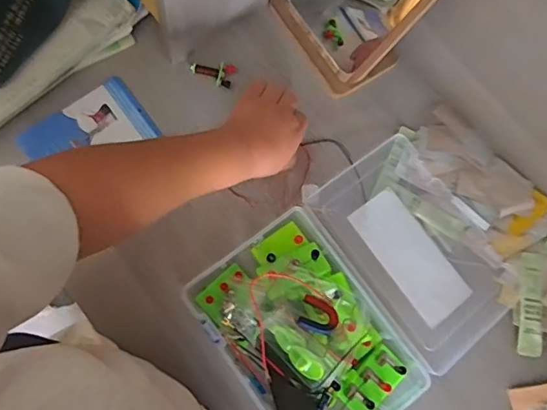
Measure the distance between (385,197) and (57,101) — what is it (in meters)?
0.405

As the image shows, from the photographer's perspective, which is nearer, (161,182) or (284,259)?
(161,182)

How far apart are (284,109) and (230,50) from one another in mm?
128

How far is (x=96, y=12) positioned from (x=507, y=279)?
1.881ft

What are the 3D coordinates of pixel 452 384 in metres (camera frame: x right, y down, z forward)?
(0.186, 0.187, 0.554)

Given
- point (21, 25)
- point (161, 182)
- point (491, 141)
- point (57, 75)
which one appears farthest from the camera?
point (491, 141)

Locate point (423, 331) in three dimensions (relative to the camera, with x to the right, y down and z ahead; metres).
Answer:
(0.160, 0.135, 0.564)

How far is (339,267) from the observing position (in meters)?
0.556

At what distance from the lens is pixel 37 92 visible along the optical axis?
56.2 cm

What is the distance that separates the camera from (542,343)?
1.919 feet

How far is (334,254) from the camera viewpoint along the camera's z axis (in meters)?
0.563

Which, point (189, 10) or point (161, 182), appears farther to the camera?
point (189, 10)

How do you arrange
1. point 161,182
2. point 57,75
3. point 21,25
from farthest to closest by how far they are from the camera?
point 57,75 → point 21,25 → point 161,182

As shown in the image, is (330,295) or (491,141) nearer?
(330,295)

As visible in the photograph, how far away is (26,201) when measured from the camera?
1.050ft

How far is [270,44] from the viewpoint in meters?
0.625

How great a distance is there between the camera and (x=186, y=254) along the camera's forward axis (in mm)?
571

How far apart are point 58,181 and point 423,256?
40.7 cm

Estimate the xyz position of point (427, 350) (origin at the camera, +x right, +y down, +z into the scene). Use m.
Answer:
(0.161, 0.153, 0.555)

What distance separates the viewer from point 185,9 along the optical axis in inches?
20.08

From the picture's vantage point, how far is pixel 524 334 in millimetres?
588

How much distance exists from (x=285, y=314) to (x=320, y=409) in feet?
0.360

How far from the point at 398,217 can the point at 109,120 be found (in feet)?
1.173
